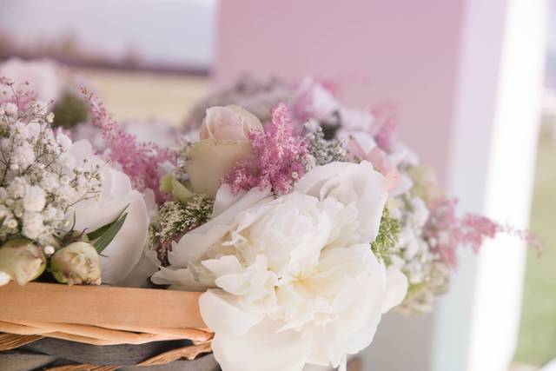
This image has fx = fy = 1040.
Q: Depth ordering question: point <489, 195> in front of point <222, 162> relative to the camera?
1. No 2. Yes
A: 1.
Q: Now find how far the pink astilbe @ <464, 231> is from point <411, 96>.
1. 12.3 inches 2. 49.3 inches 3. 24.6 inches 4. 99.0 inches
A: 1.
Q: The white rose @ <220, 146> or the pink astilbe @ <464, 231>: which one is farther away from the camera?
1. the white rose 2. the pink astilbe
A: 2.
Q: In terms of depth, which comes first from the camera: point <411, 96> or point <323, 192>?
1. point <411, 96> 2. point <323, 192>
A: 2.
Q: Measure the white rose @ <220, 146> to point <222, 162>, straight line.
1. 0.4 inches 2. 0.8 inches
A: 1.
